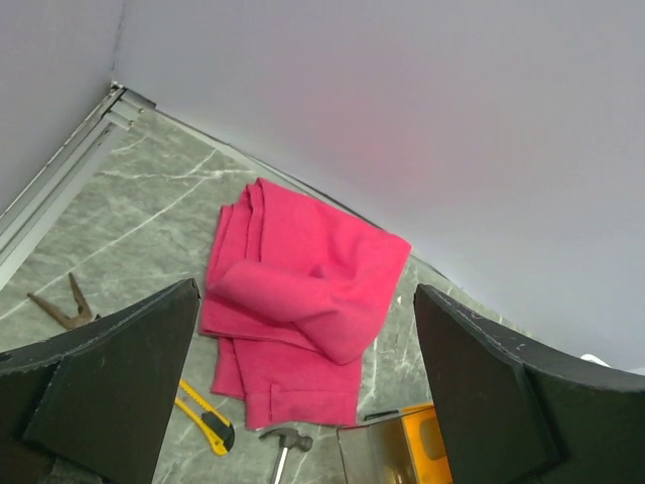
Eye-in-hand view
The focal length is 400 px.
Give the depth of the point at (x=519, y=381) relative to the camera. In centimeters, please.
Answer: Estimated at 7.2 cm.
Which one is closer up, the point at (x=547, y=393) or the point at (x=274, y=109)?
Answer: It's the point at (x=547, y=393).
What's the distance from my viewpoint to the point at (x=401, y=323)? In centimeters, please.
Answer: About 66.9 cm.
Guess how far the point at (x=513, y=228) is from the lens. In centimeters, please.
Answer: About 65.0 cm from the camera.
